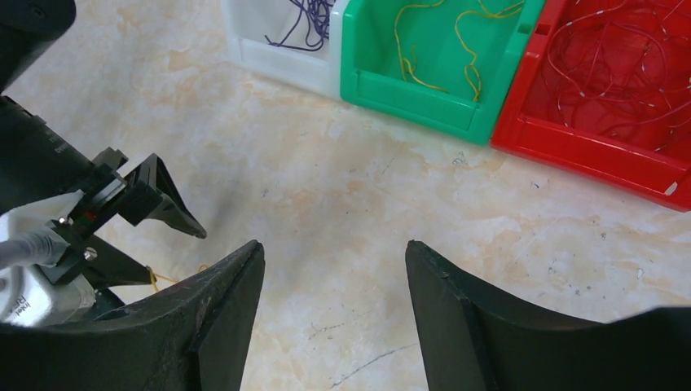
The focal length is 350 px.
Find the distance between the red bin at [587, 155] and the camera. -> 217 mm
I'm wondering how far the red bin at [587, 155] is from the white bin at [277, 64]. -> 243 mm
Is the gap between the camera and the white bin at [277, 64] smaller than 750 mm? Yes or no? -> Yes
Between the green bin at [416, 98] and the point at [521, 330], which is at greater depth? -> The green bin at [416, 98]
Which of the point at [295, 78] and the point at [109, 123] is at the greater distance from the camera? -> The point at [109, 123]
I'm trying to tell which is farther from the camera, the point at [503, 353] or the point at [329, 180]. -> The point at [329, 180]
How far does the camera sit from the point at [628, 200]? -> 238 mm
